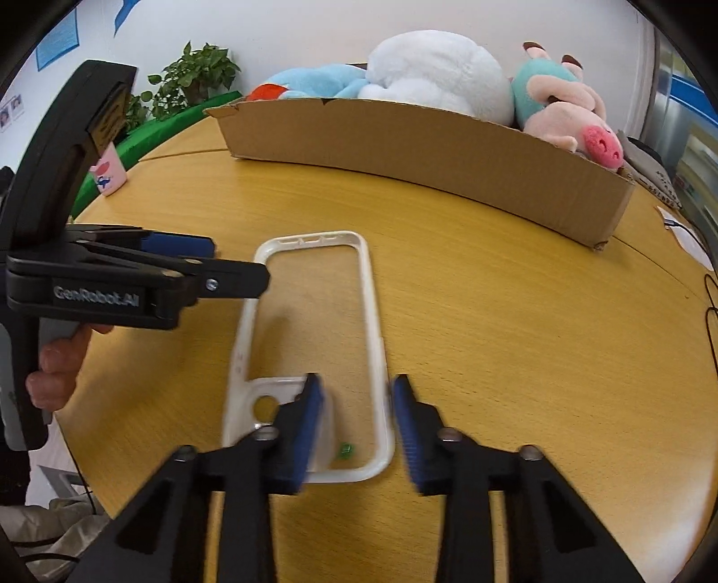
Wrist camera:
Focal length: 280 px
Compute the depth of the point at column 571, row 193 in camera coordinates. Use centimeters. Just the number. 15.1
How far from the point at column 541, row 429 is the point at column 334, row 314 in centimeters? Just the number. 13.2
Let me check the distance from the point at column 501, row 212 to the point at column 317, row 376. Use centimeters. Just the number. 20.5
is the point at column 421, row 296 more distant from the lens than the point at column 541, row 429
Return a boolean. True
Report the depth value at the point at column 501, row 212. Use centimeters. Just the number. 20.6
Find the depth of the point at column 317, row 376. Use centimeters. Just the number. 11.4
So how far away from us is the point at column 334, row 314 in this picture in centimeters? Just the number. 15.7
